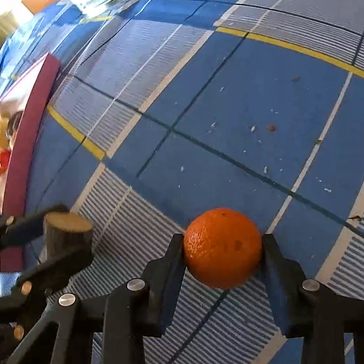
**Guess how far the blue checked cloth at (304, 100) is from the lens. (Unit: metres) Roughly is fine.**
0.13 metres.

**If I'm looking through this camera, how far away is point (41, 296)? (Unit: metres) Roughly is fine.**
0.11 metres.

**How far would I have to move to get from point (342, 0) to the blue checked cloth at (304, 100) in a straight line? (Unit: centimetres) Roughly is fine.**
15 centimetres.

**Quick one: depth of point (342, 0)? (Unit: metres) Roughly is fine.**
0.14 metres.

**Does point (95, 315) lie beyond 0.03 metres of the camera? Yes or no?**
Yes.

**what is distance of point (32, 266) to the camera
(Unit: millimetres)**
185 millimetres.

